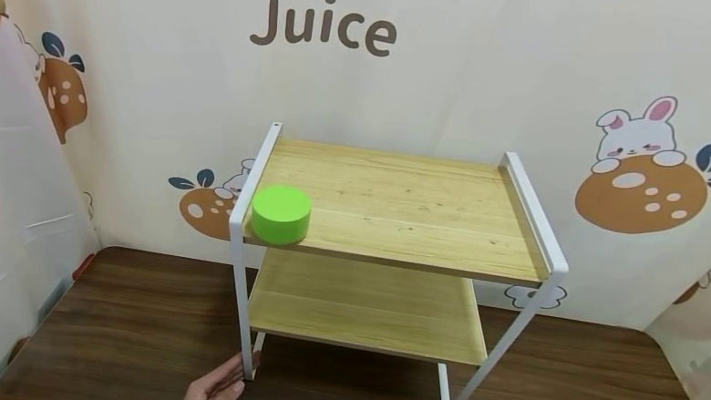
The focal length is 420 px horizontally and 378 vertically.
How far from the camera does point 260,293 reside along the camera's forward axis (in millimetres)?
533

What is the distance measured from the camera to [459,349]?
0.529m

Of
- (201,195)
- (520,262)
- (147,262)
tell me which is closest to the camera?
(520,262)

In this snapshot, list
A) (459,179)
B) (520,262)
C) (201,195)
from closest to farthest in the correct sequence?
1. (520,262)
2. (459,179)
3. (201,195)

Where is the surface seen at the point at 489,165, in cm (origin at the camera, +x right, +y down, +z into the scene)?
(16.2, -4.7, 55.6)

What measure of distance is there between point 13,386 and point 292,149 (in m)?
0.527

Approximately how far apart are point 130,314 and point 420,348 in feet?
1.501

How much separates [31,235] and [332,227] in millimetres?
471

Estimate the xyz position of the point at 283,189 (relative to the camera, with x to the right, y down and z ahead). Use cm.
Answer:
(-6.5, -1.0, 37.7)

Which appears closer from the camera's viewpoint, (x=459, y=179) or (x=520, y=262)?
(x=520, y=262)

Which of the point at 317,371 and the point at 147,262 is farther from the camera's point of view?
the point at 147,262

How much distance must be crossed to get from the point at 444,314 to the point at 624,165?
30.3 centimetres

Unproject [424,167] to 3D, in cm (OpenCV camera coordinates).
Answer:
(8.0, -4.2, 52.7)

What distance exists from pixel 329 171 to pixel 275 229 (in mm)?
142

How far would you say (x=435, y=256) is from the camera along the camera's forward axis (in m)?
0.407

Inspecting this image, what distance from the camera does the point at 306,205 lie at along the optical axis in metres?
0.377

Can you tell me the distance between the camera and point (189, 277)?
73.5 cm

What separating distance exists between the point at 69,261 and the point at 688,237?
910 mm

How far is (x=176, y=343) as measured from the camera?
2.006 ft

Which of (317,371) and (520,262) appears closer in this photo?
(520,262)

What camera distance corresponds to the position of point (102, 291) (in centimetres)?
67.6

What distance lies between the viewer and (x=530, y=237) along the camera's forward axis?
451 millimetres

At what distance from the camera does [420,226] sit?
43.6 cm
